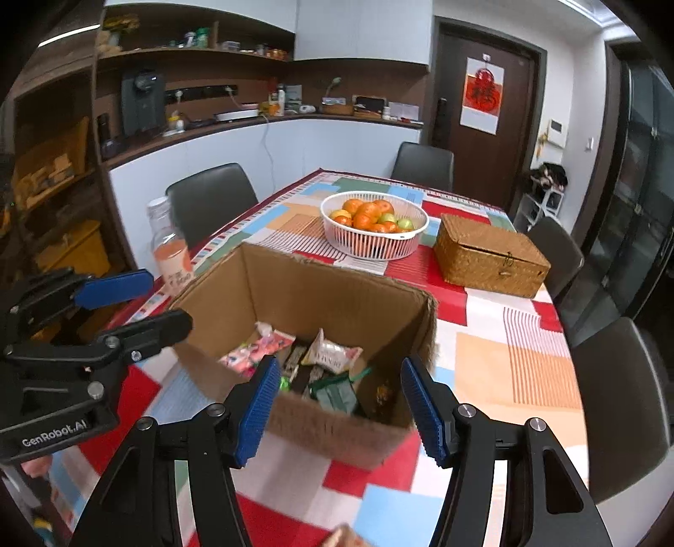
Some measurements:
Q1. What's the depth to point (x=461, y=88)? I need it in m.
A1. 1.496 m

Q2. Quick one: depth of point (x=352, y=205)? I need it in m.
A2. 0.640 m

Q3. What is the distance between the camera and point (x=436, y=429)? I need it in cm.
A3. 7.4 cm

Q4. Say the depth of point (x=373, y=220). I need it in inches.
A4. 22.7 in

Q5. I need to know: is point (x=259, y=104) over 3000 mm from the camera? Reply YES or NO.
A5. NO

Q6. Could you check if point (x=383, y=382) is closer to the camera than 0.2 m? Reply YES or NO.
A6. NO

